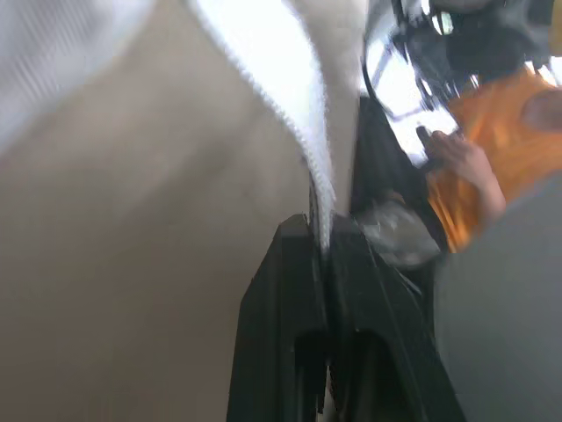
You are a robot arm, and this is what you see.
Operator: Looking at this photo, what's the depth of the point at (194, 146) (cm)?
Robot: 11.7
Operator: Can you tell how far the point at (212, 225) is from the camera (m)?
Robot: 0.106
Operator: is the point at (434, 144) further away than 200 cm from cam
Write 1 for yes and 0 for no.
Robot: 0
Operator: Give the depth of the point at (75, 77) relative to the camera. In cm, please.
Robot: 9.6
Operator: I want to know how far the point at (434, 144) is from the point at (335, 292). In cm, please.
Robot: 92.4
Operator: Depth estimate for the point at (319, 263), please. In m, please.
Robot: 0.070
